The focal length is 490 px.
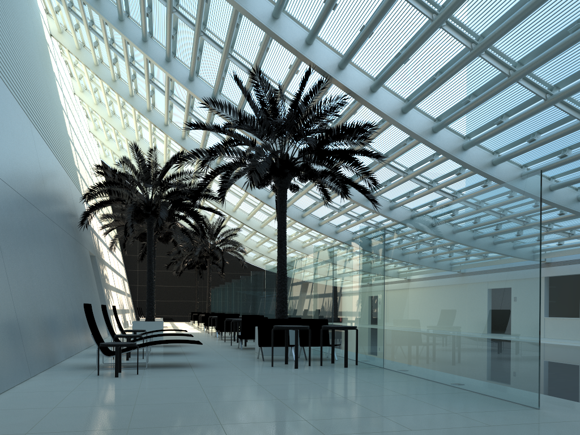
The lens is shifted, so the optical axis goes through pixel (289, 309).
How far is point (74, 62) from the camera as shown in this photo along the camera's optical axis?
2469 cm

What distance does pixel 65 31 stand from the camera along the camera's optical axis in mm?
21696

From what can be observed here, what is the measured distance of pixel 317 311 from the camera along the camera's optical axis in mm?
11895

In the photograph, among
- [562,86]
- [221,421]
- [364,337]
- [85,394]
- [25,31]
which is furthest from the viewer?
[25,31]

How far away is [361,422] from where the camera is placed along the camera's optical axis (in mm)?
4713

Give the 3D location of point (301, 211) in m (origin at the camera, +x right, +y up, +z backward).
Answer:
(0.55, 4.84, -24.43)

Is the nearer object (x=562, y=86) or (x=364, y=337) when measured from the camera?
(x=364, y=337)

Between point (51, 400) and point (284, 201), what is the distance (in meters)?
7.98

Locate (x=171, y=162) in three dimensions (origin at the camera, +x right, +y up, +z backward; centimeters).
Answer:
(-379, 470, -1577)

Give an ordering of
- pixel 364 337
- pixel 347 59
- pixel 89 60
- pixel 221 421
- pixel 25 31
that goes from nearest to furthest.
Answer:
1. pixel 221 421
2. pixel 364 337
3. pixel 347 59
4. pixel 25 31
5. pixel 89 60

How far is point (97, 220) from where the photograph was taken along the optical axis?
2437cm

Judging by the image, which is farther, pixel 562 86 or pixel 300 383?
pixel 562 86

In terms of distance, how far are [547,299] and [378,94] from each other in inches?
534

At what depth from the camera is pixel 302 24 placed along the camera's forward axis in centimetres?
1186

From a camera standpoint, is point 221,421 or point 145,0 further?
point 145,0

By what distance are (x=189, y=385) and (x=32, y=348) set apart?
292cm

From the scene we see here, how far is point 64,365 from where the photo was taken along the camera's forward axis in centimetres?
925

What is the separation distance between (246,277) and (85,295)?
9109mm

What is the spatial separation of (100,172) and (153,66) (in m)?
6.44

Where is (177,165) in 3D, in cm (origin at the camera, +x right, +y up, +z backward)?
(-263, 336, -1155)

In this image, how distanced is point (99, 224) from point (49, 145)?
38.0 ft

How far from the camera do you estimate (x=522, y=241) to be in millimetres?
5720

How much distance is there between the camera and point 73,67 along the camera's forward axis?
24702 millimetres
